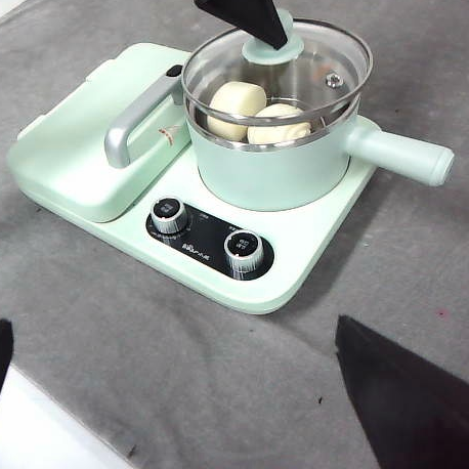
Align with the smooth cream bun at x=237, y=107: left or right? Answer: right
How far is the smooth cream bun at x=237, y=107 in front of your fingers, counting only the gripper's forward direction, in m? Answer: 0.342 m
